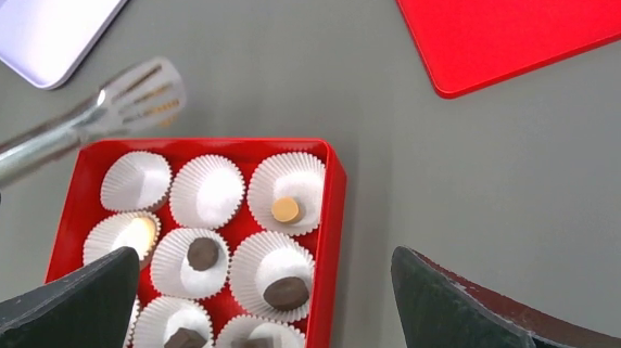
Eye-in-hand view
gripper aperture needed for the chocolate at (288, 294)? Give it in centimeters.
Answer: Something like 3.4 cm.
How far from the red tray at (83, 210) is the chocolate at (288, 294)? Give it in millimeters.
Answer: I'd say 218 mm.
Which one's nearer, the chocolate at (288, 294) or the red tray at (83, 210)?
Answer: Should be the chocolate.
